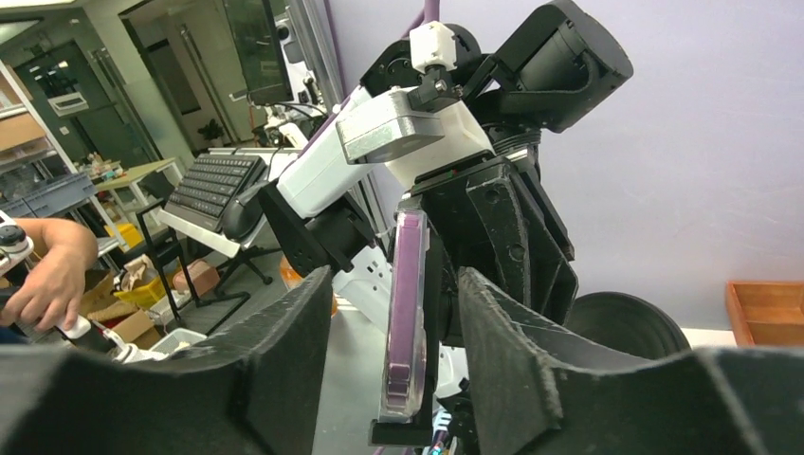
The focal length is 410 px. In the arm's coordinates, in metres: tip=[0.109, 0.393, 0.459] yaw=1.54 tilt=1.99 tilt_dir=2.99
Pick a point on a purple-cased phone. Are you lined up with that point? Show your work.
Purple-cased phone: pixel (408, 303)
Where the gripper would land, going straight down: (395, 275)
Gap right in the image ~ 0.003 m
Gap up in the image ~ -0.007 m
Image right, in the arm's axes = (cos(yaw), sin(yaw)) = (cos(1.54), sin(1.54)) = (0.031, 1.000)
Image up, in the arm's axes = (-sin(yaw), cos(yaw)) = (-1.000, 0.031)
Move = gap right * image right + gap up * image up = 0.003 * (0.031, 1.000) + (-0.007) * (-1.000, 0.031) = (0.007, 0.003) m
Goal = tip + move = (0.109, 0.393) + (0.007, 0.003) = (0.116, 0.396) m
Distance to move = sqrt(0.007**2 + 0.003**2) = 0.008 m
Lined up (within 0.02 m)? 0.008 < 0.02, so yes
